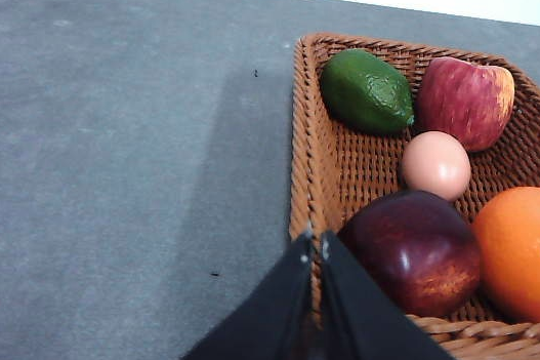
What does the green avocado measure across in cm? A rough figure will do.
It's about 6cm across.
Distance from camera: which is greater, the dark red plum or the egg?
The egg is farther.
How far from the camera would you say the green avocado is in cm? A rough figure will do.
It's 35cm away.
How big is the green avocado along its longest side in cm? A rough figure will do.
around 8cm
